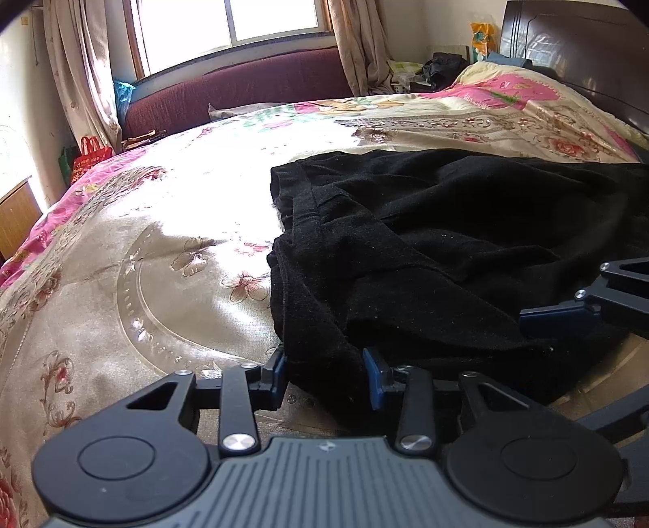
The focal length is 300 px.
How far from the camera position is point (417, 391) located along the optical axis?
3.27 inches

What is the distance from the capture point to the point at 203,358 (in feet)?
0.637

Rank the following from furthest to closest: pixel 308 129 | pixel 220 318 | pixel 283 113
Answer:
pixel 283 113
pixel 308 129
pixel 220 318

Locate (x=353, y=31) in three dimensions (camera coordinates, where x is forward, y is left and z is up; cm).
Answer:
(158.4, -19.1, 176.2)

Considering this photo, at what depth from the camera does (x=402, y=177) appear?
0.292 m

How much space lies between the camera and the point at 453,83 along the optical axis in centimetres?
118.2

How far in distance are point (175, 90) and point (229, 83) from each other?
1.306 ft

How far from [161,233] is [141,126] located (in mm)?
2035

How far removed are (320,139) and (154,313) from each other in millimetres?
489

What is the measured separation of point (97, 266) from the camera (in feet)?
0.970

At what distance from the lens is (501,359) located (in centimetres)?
13.9

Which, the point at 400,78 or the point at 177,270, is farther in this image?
the point at 400,78

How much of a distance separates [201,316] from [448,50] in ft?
7.852

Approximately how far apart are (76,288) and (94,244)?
0.286ft

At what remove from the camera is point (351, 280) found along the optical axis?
0.185 m

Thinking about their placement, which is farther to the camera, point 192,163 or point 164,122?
point 164,122

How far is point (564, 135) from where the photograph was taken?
550 millimetres

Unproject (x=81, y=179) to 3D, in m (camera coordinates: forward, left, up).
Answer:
(0.801, 0.912, 0.382)

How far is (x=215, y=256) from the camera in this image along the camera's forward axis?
0.282 metres

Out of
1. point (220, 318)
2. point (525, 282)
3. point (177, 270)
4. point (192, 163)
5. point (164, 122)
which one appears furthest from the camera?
point (164, 122)

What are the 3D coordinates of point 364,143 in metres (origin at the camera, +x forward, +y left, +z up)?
(0.522, -0.071, 0.259)

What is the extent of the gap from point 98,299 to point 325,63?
2.140m

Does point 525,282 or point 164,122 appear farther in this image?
point 164,122
